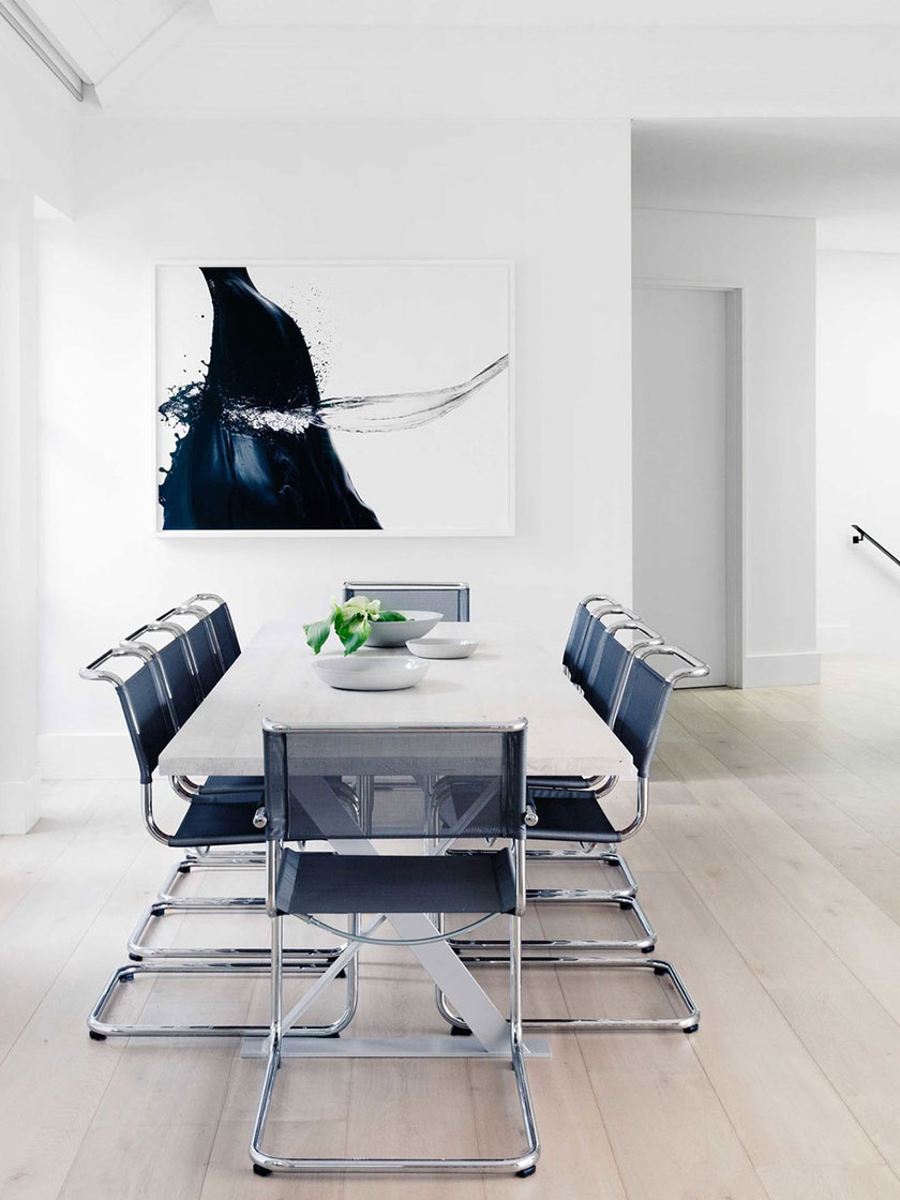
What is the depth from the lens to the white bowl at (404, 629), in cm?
316.8
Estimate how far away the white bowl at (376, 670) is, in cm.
266.2
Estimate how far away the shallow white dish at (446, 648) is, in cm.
307.6
